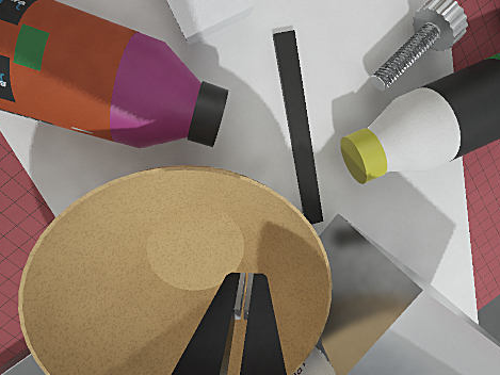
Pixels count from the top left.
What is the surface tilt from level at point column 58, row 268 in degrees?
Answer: 67°.
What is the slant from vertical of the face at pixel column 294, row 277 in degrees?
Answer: 30°.
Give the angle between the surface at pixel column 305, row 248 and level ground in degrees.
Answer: 68°.
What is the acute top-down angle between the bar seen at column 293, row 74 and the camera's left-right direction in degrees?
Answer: 78°.
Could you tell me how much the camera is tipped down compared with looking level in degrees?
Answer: 73°.
